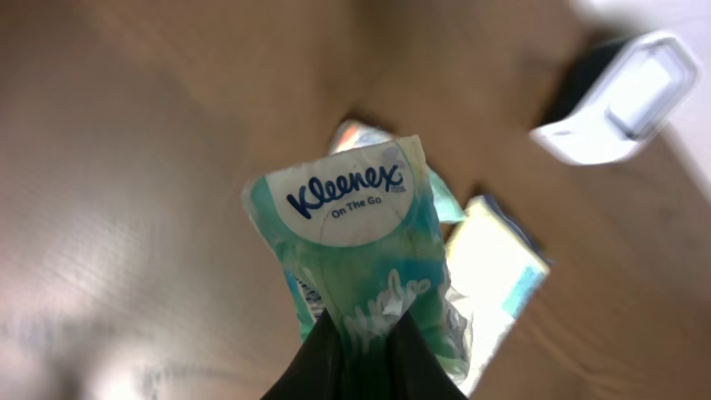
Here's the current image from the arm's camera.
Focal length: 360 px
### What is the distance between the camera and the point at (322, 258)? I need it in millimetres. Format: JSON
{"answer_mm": 83}

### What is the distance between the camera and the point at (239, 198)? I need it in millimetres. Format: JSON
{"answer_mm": 310}

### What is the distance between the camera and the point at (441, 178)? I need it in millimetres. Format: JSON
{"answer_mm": 379}

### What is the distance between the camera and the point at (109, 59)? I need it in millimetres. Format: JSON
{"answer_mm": 264}

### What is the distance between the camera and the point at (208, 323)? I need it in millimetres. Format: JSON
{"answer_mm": 315}

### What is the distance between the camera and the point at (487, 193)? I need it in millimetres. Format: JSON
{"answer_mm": 404}

